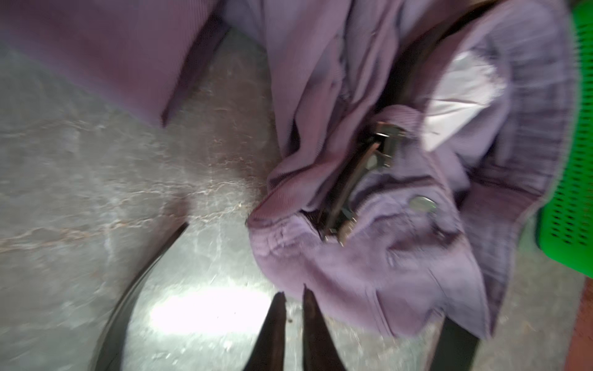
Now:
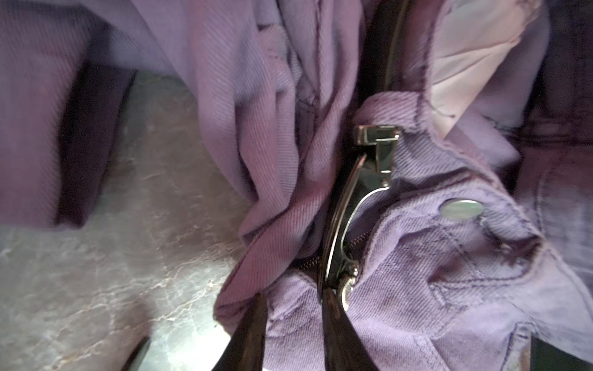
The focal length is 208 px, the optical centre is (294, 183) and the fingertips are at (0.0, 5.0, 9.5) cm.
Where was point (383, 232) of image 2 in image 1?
[366, 209]
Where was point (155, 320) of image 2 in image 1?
[193, 217]
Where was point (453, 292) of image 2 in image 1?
[401, 258]
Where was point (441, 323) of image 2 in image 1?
[387, 279]
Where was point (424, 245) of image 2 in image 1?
[390, 225]
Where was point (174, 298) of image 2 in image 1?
[211, 205]
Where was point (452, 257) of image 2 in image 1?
[407, 237]
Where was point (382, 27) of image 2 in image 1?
[405, 65]
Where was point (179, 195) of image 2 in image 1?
[235, 130]
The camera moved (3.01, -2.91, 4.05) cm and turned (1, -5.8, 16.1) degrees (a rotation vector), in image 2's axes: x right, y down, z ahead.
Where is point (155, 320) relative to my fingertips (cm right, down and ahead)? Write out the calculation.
Match in image 1: (193, 217)
Lens distortion: small
Corrected for the turn = (193, 217) rotated by (-1, 5.8, -16.1) degrees = (230, 242)
Disparity in y = 242 − 320 = -78 px
Pixels from centre = 242 − 183 = 59 px
Depth = (focal length × move down − pixels from centre × move ahead) / disparity = (208 × (-2.91) − 59 × 4.05) / (-78) = (-605.28 − 238.95) / (-78) = -844.23 / (-78) = 10.8 cm
Right of the camera ≈ -7.3 cm
Down from the camera ≈ 6.7 cm
Offset = (right, down, depth) − fingertips = (-7.3, 6.7, 10.8) − (0.0, 5.0, 9.5) = (-7.3, 1.7, 1.3) cm
Would the fingertips close on that exact spot? no
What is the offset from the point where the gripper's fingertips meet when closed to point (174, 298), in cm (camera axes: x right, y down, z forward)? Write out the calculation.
Match in image 1: (211, 205)
Lens distortion: small
Corrected for the turn = (211, 205) rotated by (-1, 5.8, -16.1) degrees = (244, 227)
Disparity in y = 227 − 298 = -71 px
Pixels from centre = 227 − 183 = 44 px
Depth = (focal length × move down − pixels from centre × move ahead) / disparity = (208 × (-2.91) − 44 × 4.05) / (-71) = (-605.28 − 178.2) / (-71) = -783.48 / (-71) = 11.0 cm
Right of the camera ≈ -6.4 cm
Down from the camera ≈ 5.7 cm
Offset = (right, down, depth) − fingertips = (-6.4, 5.7, 11.0) − (0.0, 5.0, 9.5) = (-6.4, 0.7, 1.5) cm
Would the fingertips close on that exact spot? no
